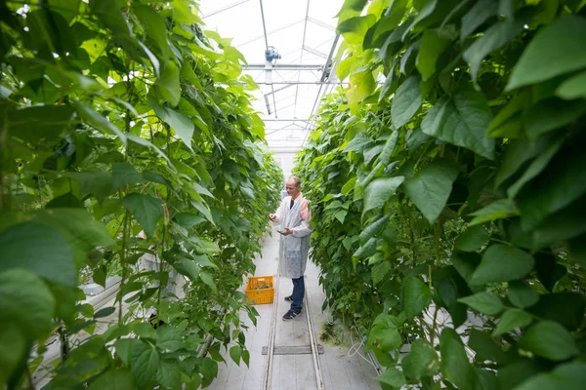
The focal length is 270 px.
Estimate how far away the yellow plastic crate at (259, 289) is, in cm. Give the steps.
Edges: (260, 276), (260, 304)
Physical span ≈ 27.1 cm
Span in pixels = 304 - 276 = 28 px
Depth = focal length × physical span / span in pixels = 270 × 27.1 / 28 = 261.3 cm
